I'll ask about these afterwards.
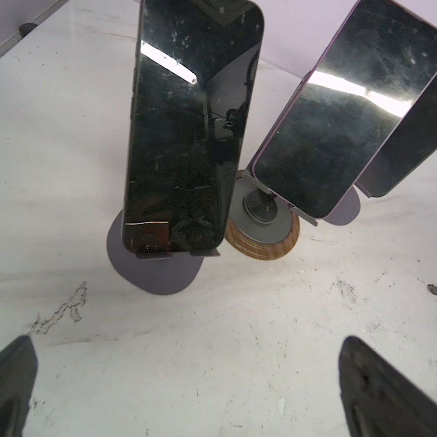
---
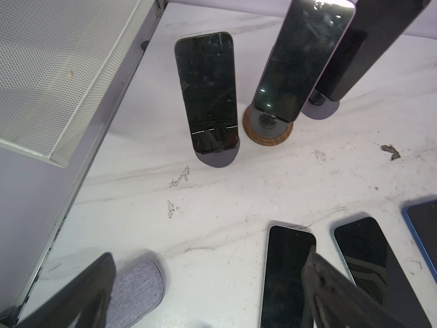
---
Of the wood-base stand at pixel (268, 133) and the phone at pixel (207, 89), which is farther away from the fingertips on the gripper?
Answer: The wood-base stand
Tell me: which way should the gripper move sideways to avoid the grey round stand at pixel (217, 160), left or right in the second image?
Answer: Left
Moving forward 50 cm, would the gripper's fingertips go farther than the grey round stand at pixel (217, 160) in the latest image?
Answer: Yes
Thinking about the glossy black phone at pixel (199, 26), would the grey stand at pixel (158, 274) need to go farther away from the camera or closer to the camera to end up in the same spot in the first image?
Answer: Closer
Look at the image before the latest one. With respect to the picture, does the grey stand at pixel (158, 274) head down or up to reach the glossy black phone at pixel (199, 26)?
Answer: Up
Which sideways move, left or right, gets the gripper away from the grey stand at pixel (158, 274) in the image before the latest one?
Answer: Right
